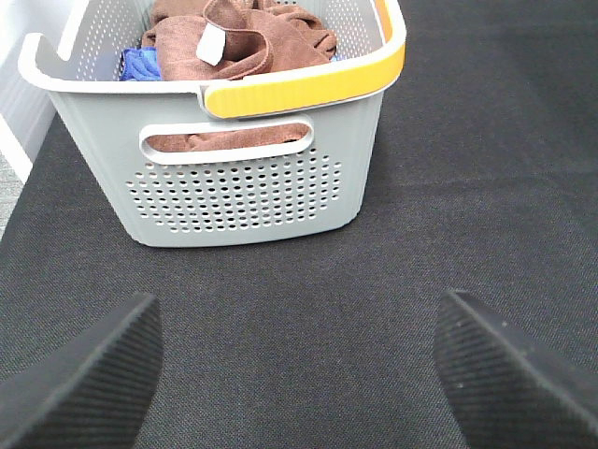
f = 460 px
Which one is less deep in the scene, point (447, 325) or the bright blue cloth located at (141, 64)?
Point (447, 325).
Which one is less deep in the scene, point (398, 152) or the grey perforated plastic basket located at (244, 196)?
The grey perforated plastic basket located at (244, 196).
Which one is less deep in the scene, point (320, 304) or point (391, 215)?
Point (320, 304).
